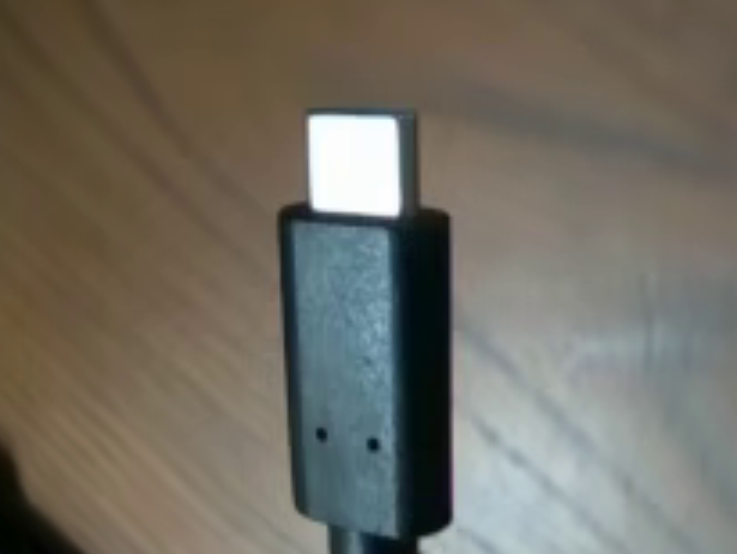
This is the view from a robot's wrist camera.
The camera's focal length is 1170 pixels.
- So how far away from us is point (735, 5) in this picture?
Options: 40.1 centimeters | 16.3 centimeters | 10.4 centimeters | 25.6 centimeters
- 25.6 centimeters
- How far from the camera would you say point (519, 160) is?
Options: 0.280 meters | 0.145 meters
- 0.280 meters
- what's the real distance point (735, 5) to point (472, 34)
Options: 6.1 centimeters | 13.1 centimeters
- 6.1 centimeters
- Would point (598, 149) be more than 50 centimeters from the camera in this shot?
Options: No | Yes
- No
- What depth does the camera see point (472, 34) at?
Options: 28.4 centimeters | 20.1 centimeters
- 28.4 centimeters
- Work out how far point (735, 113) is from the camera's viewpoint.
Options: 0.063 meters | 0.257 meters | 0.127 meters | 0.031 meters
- 0.257 meters
